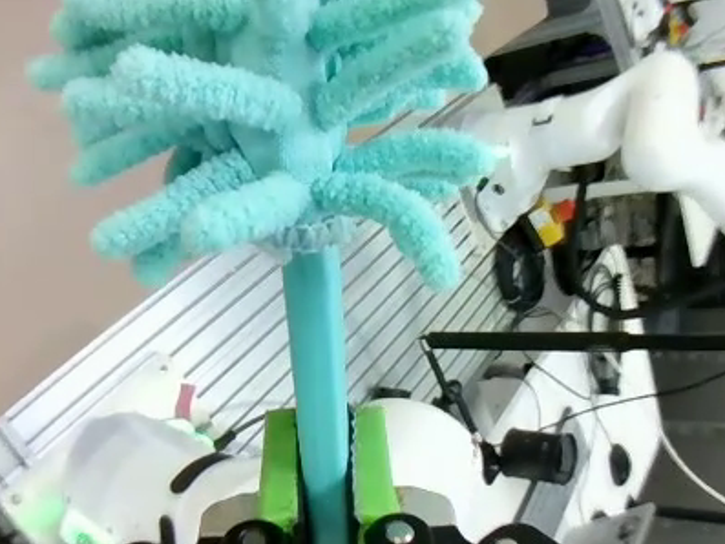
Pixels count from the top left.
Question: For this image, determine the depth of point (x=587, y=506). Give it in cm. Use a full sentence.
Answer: Point (x=587, y=506) has a depth from the camera of 121.1 cm.

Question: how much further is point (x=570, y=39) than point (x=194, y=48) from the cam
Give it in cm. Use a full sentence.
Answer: Taking point (x=194, y=48) as the reference, point (x=570, y=39) is farther away by 231.4 cm.

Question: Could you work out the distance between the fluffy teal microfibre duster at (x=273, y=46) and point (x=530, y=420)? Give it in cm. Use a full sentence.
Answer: The actual distance between the fluffy teal microfibre duster at (x=273, y=46) and point (x=530, y=420) is close to 105.1 cm.

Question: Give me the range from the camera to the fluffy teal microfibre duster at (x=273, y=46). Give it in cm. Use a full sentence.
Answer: The distance between the lens and the fluffy teal microfibre duster at (x=273, y=46) is 9.3 cm.

